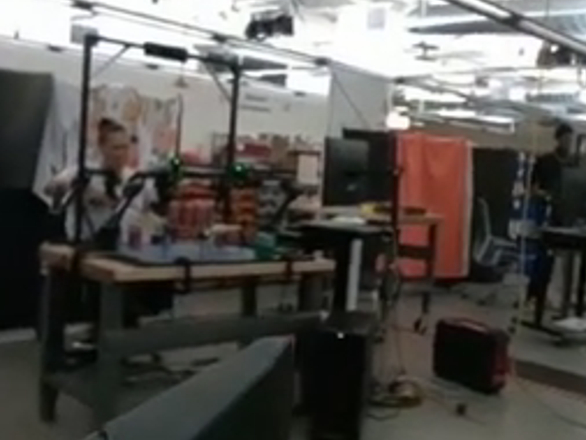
> Say how far the spot at (561, 63) is from the spot at (24, 258). I need it in feet. Round it.
~13 feet
> Need depth of the spot at (309, 255) from the camera. I need it in feet. Round it.
~14 feet
> distance camera the spot at (24, 258)
I need it in feet. Round it.
~16 feet
> depth from camera for the spot at (49, 184)
I need it in feet. Round it.
~15 feet
> How far off is the spot at (399, 68) from whoever took this picture, in feet? Round it.
~20 feet
> Check whether the distance from the camera to the spot at (399, 54) is below 50 feet.
yes
